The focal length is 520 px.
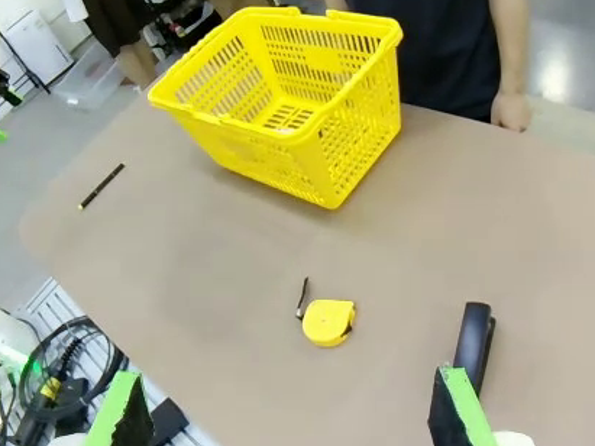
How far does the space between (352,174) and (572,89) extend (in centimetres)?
170.6

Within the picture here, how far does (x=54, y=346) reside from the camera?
1.00 meters

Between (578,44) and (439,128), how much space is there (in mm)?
1849

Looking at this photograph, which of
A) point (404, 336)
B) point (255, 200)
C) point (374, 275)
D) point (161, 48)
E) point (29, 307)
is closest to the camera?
point (404, 336)

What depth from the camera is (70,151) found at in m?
3.10

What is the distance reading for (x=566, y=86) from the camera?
6.526 ft

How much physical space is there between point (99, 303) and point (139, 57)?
1972mm

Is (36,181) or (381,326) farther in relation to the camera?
(36,181)

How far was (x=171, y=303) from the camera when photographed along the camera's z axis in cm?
77.4

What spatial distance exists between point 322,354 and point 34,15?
428.2 centimetres

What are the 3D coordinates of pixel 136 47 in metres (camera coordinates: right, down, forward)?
(-0.790, -0.868, 2.412)

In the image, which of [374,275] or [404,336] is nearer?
[404,336]

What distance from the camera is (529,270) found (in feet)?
1.97

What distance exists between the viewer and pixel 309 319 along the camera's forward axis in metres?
0.65

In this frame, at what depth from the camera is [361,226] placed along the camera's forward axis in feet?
2.41

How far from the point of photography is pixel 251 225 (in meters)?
0.82

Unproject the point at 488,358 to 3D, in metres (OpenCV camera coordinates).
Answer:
(0.214, 0.151, 0.549)

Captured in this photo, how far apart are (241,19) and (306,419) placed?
0.67 m

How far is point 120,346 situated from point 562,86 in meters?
2.03

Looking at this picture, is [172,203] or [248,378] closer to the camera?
[248,378]

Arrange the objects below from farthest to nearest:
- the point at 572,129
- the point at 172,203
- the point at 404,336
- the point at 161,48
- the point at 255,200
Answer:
the point at 161,48 > the point at 572,129 > the point at 172,203 > the point at 255,200 > the point at 404,336

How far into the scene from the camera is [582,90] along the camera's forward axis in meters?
1.95

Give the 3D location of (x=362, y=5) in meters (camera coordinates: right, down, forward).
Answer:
(0.126, -0.414, 0.938)
